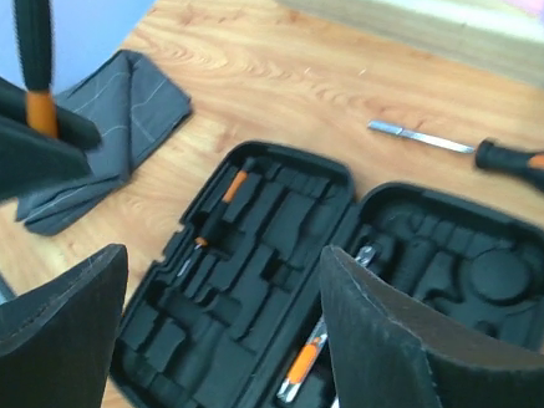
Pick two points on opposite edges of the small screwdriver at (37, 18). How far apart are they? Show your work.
Real span ≈ 1.2 cm
Edge pixels: (16, 20), (50, 17)
Apparent span = √((50 - 16)² + (20 - 17)²) = 34 px
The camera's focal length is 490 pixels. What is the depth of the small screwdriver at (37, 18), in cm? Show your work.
Depth = focal length × real span / apparent span = 490 × 1.2 / 34 = 17.3 cm
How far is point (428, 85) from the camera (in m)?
0.437
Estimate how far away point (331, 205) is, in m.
0.413
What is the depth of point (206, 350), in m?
0.395
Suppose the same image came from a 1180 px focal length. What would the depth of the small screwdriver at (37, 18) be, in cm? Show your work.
Depth = focal length × real span / apparent span = 1180 × 1.2 / 34 = 41.6 cm
